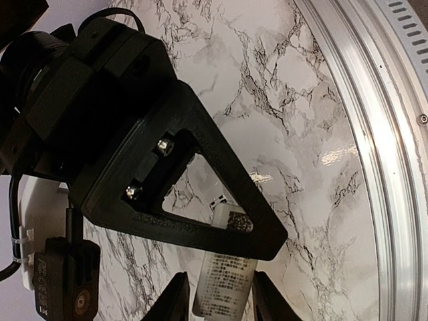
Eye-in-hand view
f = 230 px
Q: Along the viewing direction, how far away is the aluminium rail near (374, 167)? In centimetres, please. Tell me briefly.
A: Relative to the camera, the aluminium rail near (374, 167) sits at a depth of 18.1 cm.
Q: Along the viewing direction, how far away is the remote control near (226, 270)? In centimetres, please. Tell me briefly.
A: Relative to the camera, the remote control near (226, 270) sits at a depth of 8.7 cm.
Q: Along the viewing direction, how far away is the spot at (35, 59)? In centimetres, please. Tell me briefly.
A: Relative to the camera, the spot at (35, 59) sits at a depth of 8.8 cm.
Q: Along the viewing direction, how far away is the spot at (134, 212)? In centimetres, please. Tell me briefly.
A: Relative to the camera, the spot at (134, 212) sits at a depth of 7.6 cm.
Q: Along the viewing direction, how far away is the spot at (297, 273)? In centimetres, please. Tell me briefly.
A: Relative to the camera, the spot at (297, 273) sits at a depth of 22.1 cm.
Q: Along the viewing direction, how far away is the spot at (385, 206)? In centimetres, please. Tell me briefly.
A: Relative to the camera, the spot at (385, 206) sits at a depth of 17.4 cm.
